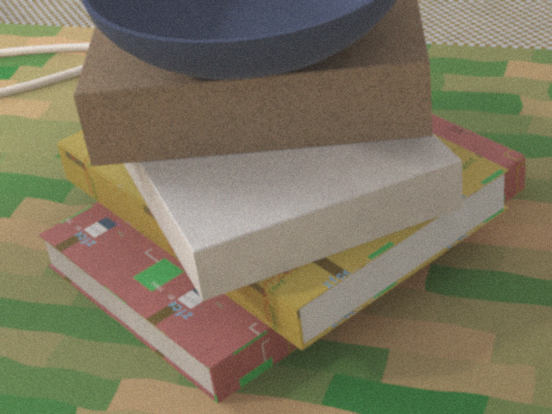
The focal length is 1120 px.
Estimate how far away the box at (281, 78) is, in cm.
59.3
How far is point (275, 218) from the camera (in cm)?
56.6
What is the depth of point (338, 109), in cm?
59.9
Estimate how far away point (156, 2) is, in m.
0.64
